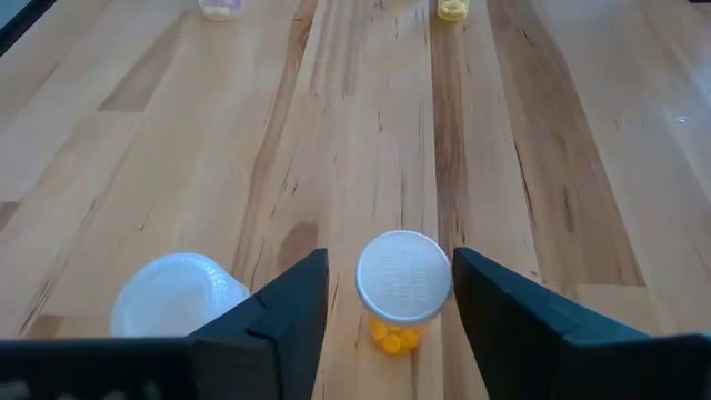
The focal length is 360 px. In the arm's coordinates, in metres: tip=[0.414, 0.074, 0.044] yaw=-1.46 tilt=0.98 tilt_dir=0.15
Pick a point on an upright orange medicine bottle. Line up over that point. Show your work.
Upright orange medicine bottle: at (402, 282)
Spot straight below the gripper: (397, 261)
Gap right in the picture ≈ 0.001 m
Gap up in the picture ≈ -0.011 m
Picture right, in the arm's axes = (cos(yaw), sin(yaw)) = (cos(-1.46), sin(-1.46)) = (0.111, -0.994)
Picture up, in the arm's axes = (-sin(yaw), cos(yaw)) = (0.994, 0.111)
Move = gap right · picture right + gap up · picture up = 0.001 · (0.111, -0.994) + (-0.011) · (0.994, 0.111) = (-0.011, -0.002) m
Goal = tip + move = (0.414, 0.074) + (-0.011, -0.002) = (0.403, 0.072) m
Length of the move = √((-0.011)² + (-0.002)²) = 0.011 m
Lined up before moving (within 0.02 m)? 0.011 < 0.02, so yes
